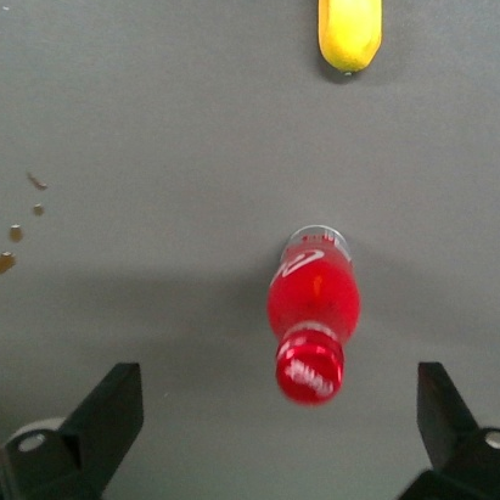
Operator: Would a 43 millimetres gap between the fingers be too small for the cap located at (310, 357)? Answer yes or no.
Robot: no
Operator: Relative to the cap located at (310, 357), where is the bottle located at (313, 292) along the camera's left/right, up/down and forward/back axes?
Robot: right: 2 millimetres / up: 17 millimetres / forward: 46 millimetres
